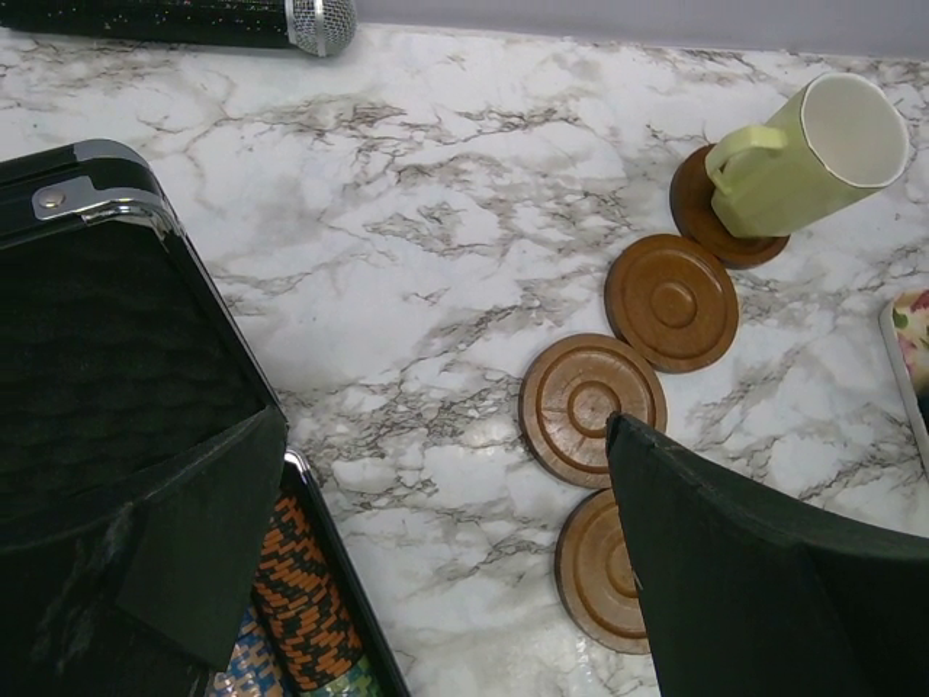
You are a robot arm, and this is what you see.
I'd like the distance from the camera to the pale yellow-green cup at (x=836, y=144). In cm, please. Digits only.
36.8
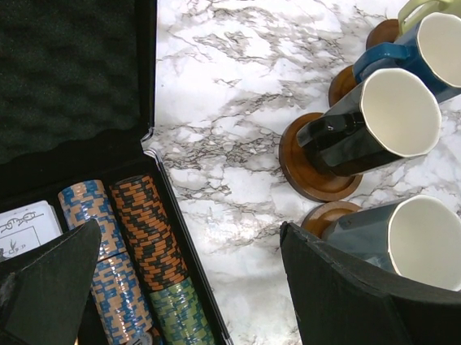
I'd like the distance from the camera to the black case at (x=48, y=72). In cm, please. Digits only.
20.5
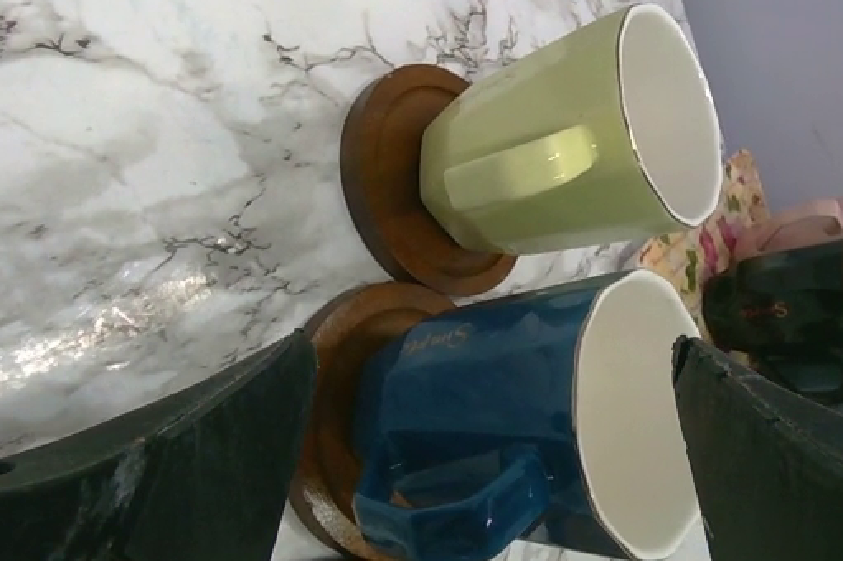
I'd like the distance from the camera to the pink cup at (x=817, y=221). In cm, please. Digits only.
49.1
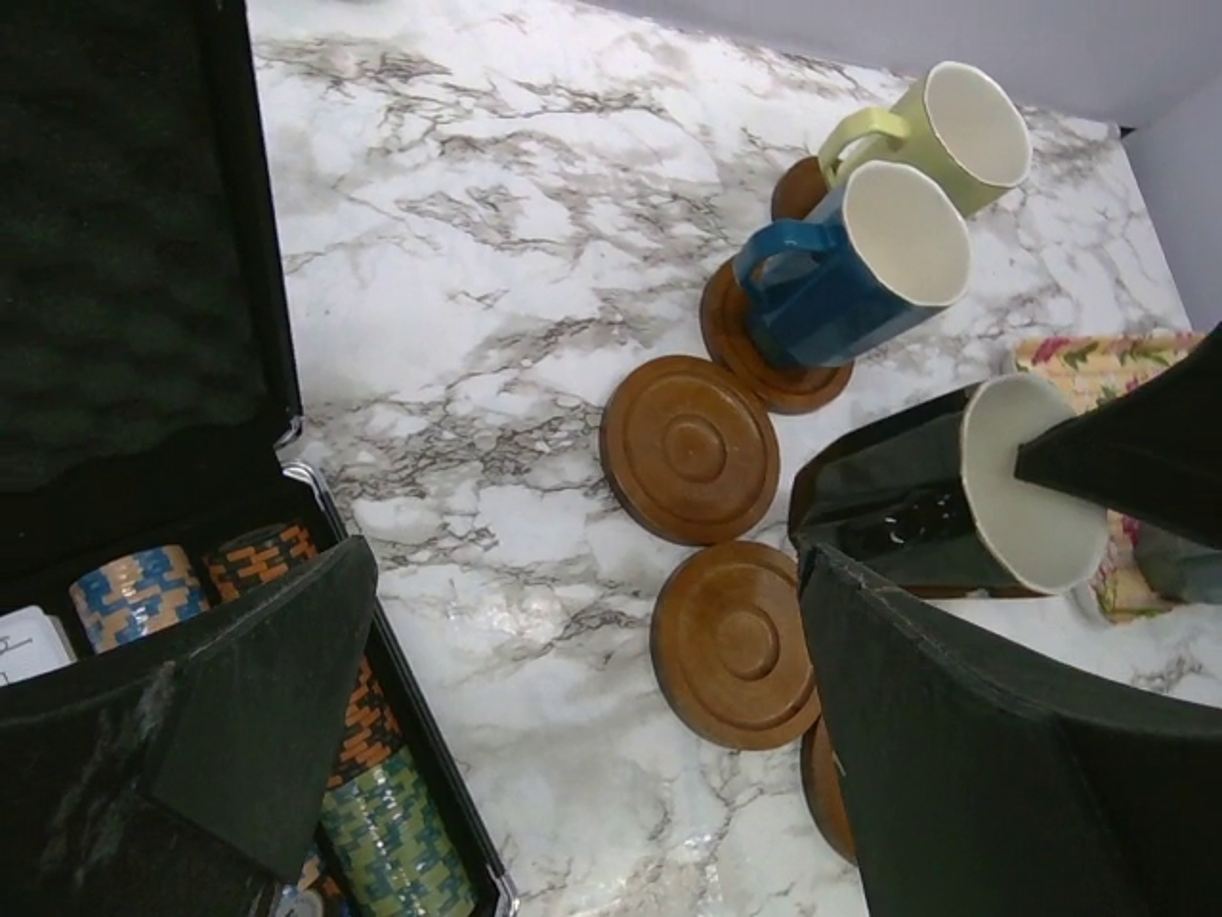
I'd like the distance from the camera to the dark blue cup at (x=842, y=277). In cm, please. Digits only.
36.5
